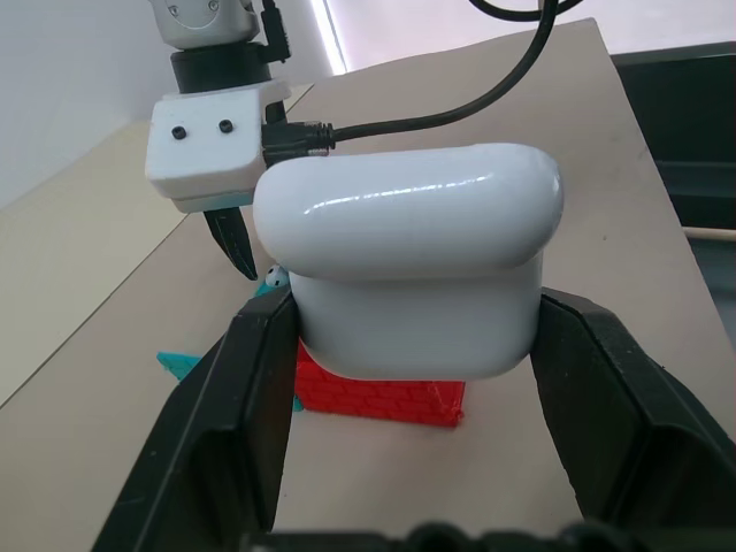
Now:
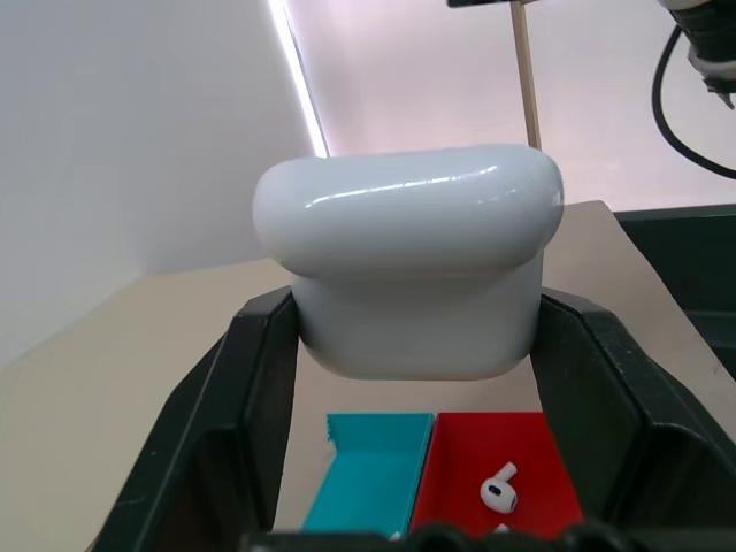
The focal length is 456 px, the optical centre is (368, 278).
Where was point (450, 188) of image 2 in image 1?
moved
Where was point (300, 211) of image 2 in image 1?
moved
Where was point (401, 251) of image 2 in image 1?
moved
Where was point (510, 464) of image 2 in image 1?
hidden
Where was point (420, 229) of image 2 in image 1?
moved
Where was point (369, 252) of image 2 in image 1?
moved
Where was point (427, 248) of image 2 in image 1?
moved
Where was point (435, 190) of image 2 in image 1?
moved
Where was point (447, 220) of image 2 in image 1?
moved
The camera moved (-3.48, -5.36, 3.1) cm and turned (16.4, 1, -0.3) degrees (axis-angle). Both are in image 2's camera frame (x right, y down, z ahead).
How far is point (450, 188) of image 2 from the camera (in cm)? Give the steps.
Same point in image 1: it moved, so can't triangulate
Estimated depth ≈ 7.0 cm
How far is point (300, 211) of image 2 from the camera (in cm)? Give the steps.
Same point in image 1: it moved, so can't triangulate
Estimated depth ≈ 7.4 cm
